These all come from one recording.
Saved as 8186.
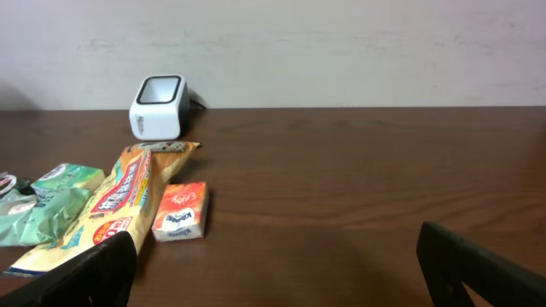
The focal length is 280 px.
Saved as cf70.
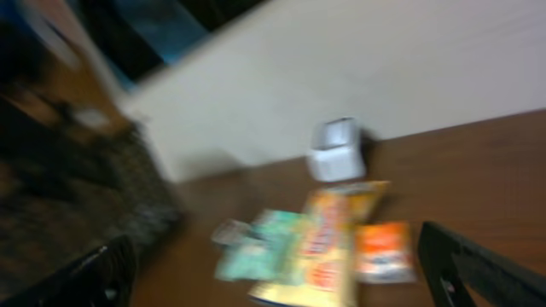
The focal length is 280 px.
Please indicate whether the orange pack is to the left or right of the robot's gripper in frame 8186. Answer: Left
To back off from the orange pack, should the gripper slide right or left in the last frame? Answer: Left
